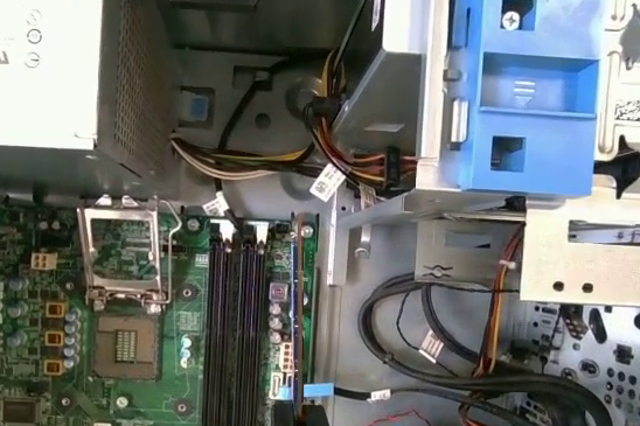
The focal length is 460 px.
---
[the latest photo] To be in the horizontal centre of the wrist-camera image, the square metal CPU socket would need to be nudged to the right.
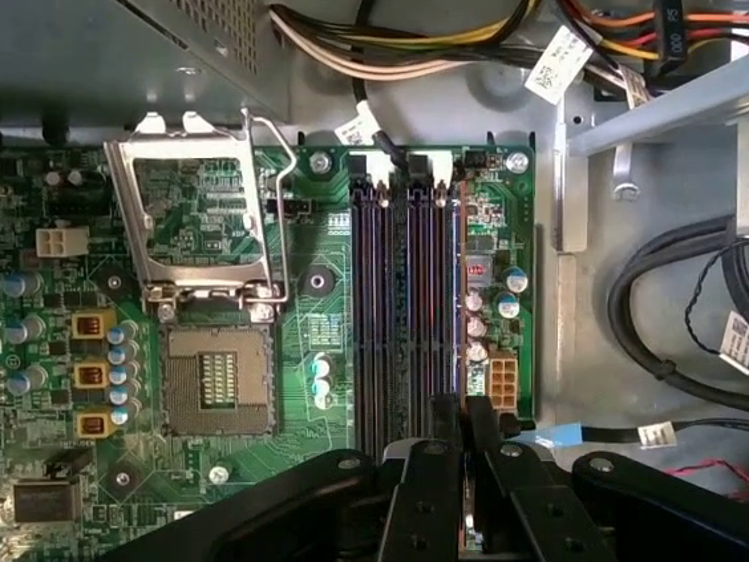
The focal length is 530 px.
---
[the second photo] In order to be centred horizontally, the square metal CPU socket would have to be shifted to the right.
